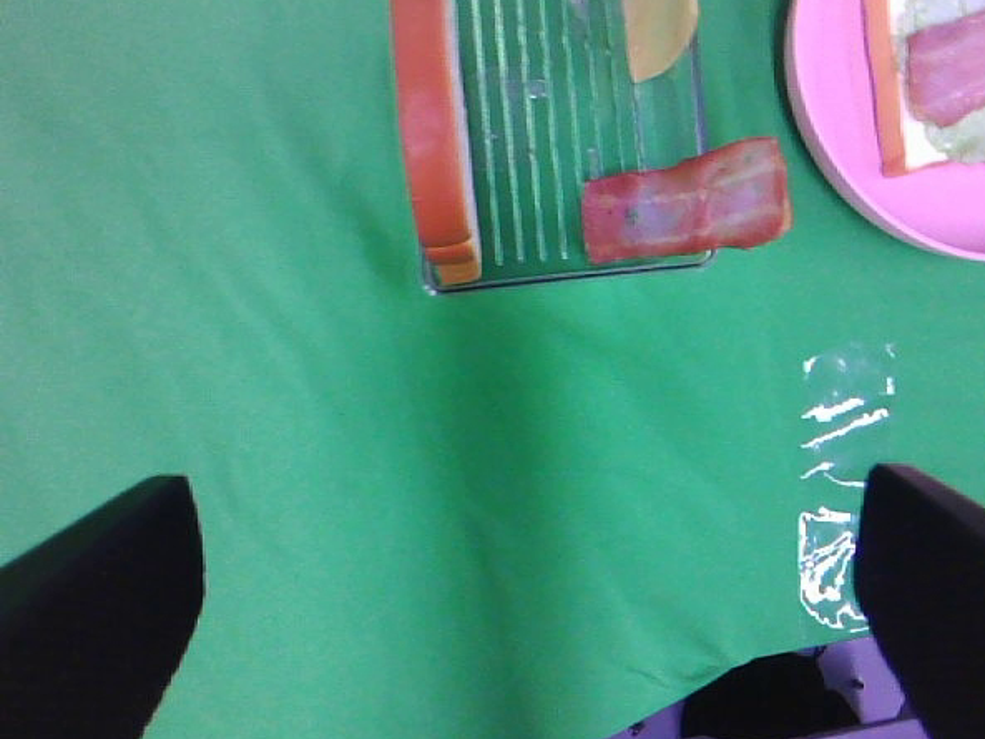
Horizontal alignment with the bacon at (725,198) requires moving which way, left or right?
right
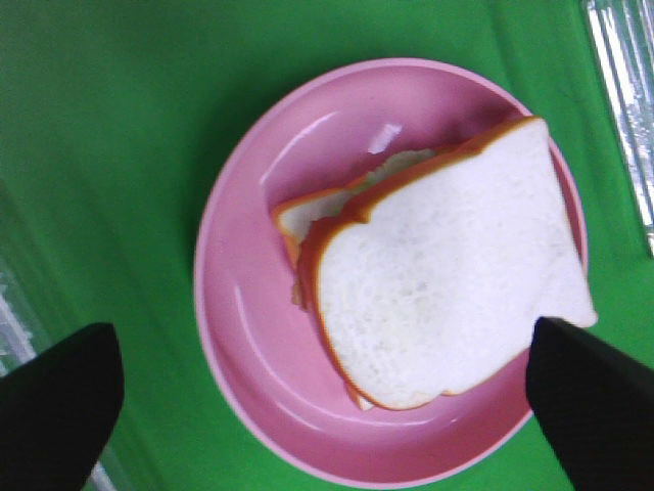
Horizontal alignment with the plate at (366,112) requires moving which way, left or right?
right
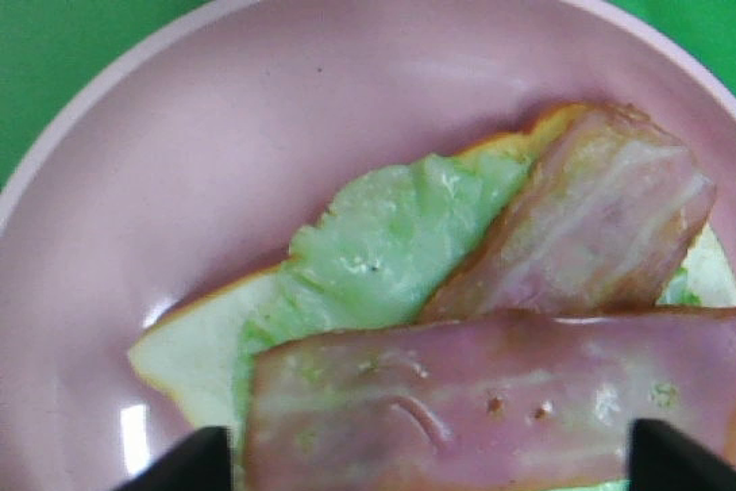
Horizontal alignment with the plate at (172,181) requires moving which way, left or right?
left
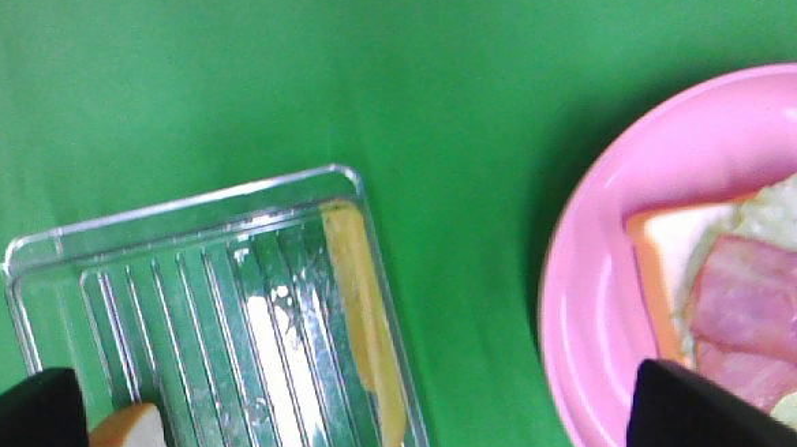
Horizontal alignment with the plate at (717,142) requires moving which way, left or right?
right
